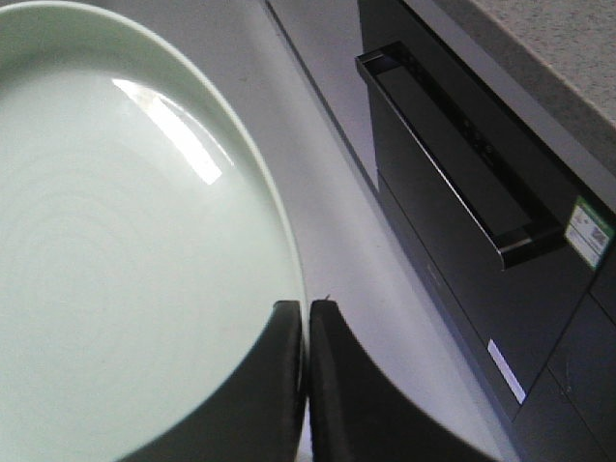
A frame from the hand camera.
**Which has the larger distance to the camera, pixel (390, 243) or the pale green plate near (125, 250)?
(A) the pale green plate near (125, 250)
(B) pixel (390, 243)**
B

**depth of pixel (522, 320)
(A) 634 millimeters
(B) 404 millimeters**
A

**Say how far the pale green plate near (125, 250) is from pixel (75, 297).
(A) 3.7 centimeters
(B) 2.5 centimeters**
B

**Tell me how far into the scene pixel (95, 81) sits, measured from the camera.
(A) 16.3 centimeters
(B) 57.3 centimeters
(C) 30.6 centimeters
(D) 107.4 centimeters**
A

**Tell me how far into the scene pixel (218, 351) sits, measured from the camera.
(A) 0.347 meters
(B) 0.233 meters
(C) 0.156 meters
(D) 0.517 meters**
C

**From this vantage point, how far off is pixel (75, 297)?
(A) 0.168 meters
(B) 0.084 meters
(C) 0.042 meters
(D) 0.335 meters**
A

